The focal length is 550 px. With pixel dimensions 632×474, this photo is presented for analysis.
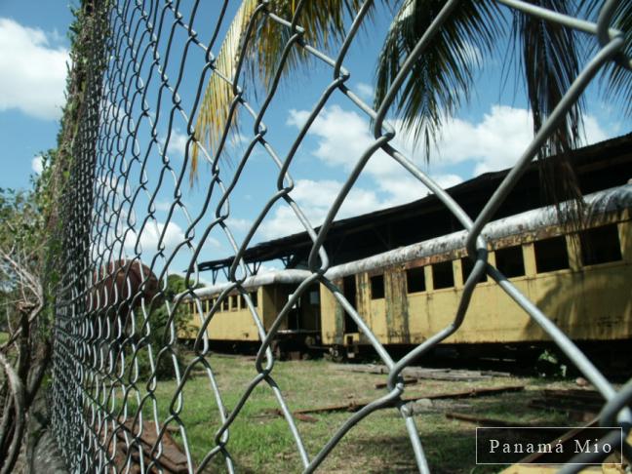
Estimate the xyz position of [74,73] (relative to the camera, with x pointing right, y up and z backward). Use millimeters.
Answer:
(-1571, 1063, -3561)

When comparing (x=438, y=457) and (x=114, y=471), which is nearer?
(x=114, y=471)

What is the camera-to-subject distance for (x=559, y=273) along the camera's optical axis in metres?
6.51

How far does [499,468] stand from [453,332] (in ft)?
11.5

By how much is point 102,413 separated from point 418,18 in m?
4.90

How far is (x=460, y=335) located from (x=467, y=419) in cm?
316

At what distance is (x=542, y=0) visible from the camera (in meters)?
3.87

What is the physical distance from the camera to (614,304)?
5.90 metres

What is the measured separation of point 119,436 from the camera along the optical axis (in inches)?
115

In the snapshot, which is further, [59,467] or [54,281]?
[54,281]

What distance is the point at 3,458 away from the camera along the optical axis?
277cm

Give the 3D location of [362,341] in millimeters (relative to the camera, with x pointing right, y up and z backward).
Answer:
(875, -1979, -10328)

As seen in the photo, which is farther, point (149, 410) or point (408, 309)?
point (408, 309)

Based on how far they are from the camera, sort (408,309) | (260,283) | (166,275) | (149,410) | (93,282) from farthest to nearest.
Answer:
(260,283)
(408,309)
(149,410)
(93,282)
(166,275)

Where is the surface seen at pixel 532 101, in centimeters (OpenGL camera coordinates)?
(160, 100, -405)

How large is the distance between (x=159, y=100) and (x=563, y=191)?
354 cm

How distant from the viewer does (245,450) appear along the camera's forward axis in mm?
4066

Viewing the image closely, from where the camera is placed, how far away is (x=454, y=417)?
496cm

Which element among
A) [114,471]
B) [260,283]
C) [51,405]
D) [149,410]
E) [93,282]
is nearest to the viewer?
[114,471]

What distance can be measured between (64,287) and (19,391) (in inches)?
27.9

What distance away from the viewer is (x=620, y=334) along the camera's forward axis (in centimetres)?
585

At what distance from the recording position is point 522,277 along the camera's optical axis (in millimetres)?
6902

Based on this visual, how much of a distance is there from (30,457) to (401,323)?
6.75 m
